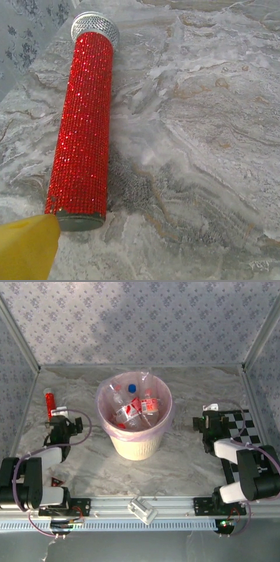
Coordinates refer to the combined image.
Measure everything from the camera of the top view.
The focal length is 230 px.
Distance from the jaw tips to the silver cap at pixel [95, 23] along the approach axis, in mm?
198 mm.
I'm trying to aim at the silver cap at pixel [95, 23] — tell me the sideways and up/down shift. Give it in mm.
Left by 80 mm, then up by 80 mm.
